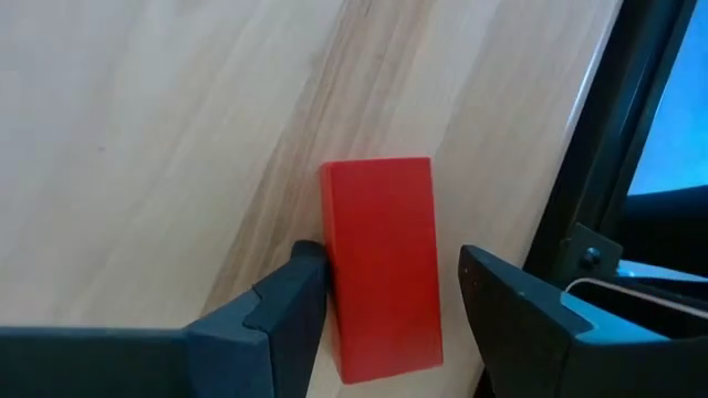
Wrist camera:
Query: Please estimate the fingertips' distance from the red block at x=382, y=265. [centimeters]
Result: 2.3
